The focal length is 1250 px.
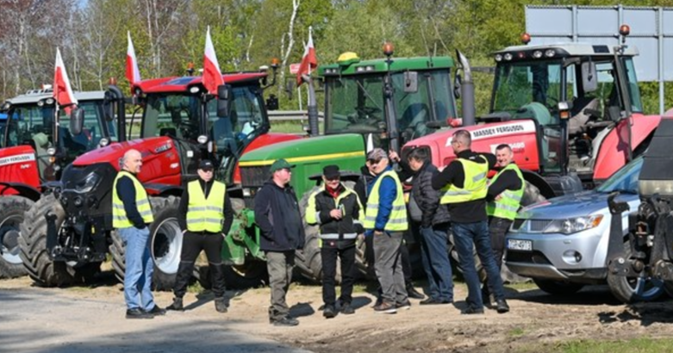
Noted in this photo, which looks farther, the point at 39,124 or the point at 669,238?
the point at 39,124

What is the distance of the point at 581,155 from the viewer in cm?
1767

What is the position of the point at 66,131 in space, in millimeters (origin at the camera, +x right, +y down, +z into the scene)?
(-4605, -772, 21332)

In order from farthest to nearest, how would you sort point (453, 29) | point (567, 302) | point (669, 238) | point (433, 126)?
1. point (453, 29)
2. point (433, 126)
3. point (567, 302)
4. point (669, 238)

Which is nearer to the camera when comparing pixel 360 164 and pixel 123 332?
pixel 123 332

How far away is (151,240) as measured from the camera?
15582 millimetres

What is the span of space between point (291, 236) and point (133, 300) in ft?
6.90

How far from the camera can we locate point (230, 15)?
54339 mm

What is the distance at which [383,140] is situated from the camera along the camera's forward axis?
1744 cm

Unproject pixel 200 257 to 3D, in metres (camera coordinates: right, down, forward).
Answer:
(-1.93, 1.15, 17.71)

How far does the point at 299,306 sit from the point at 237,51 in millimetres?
24606

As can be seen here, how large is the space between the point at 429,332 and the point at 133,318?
3923mm

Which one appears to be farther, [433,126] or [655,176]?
[433,126]

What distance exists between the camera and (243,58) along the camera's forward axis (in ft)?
173

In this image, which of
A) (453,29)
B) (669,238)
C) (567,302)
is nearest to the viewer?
(669,238)

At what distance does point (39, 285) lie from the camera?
61.8 ft

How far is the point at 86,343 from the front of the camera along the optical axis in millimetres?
12896

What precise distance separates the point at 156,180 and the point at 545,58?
233 inches

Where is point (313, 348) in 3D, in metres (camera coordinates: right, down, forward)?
(-0.23, 1.71, 12.42)

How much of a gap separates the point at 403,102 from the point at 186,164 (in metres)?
3.46

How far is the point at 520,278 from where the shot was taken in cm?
1634

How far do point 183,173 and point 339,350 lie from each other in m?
7.11

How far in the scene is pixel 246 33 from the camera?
56777mm
